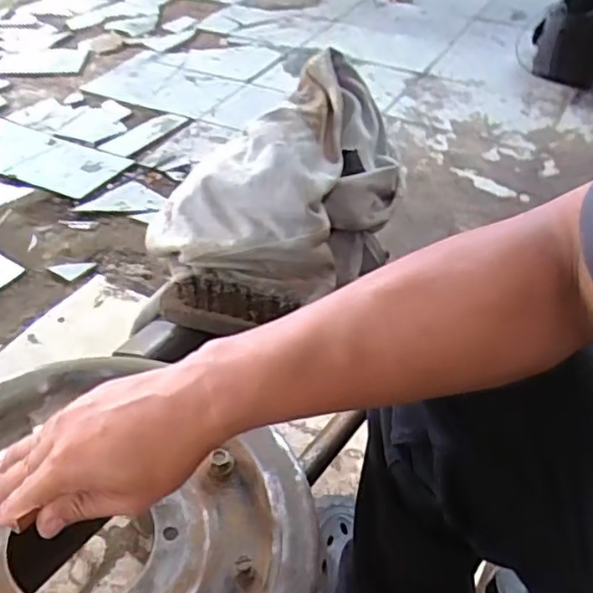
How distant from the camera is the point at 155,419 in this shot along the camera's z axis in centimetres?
32.2

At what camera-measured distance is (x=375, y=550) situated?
531 mm

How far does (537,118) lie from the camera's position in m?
1.426

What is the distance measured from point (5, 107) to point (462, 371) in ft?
4.905

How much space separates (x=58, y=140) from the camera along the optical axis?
1.434 m

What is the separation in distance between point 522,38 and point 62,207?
110.8cm

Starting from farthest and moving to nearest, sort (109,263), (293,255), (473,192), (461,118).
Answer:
1. (461,118)
2. (473,192)
3. (109,263)
4. (293,255)

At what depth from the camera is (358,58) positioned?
163.5 centimetres

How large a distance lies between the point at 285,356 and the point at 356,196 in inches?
10.60

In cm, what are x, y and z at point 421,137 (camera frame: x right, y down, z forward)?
(26.5, -33.2, 140.7)

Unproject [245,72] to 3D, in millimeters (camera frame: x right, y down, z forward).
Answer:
(-133, -558, 1663)

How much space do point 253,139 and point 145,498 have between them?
32.8 centimetres

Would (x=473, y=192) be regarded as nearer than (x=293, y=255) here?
No

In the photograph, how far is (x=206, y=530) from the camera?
0.402m

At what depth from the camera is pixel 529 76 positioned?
59.58 inches

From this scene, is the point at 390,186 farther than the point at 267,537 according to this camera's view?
Yes

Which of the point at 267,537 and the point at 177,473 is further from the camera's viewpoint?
the point at 267,537

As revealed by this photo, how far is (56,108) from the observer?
1536 mm

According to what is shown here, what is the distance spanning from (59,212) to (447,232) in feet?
2.485

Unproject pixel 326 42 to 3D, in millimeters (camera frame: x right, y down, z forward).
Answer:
(74, -651, 1730)

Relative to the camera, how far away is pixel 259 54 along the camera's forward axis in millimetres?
1715

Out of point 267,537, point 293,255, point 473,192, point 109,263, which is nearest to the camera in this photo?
point 267,537

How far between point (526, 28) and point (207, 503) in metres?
1.517
